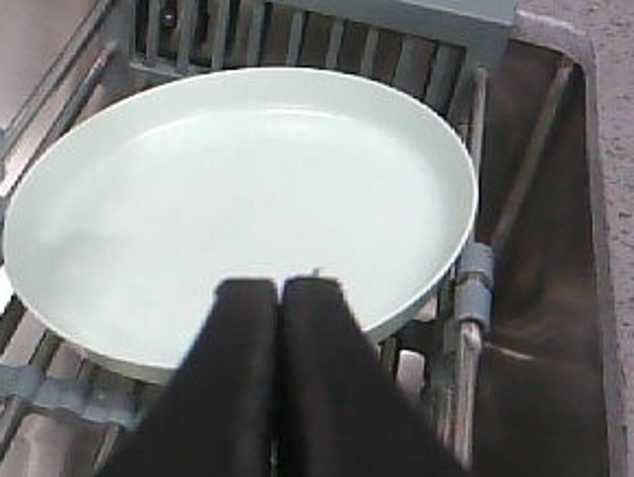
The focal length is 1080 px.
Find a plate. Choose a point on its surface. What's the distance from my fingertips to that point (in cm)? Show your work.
Where the fingertips would meet: at (284, 358), depth: about 12.0 cm
Plate: at (237, 173), depth: about 46.1 cm
Forward = object depth - fingertip depth = 46.1 - 12.0 = 34.1 cm
Right of the fingertips: about -2.0 cm
Down from the fingertips: about 0.6 cm
Straight-line distance = sqrt(forward^2 + right^2 + down^2) = sqrt(34.1^2 + (-2.0)^2 + 0.6^2) = 34.2 cm
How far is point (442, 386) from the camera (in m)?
0.362
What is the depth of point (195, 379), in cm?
9.1
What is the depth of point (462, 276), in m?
0.364
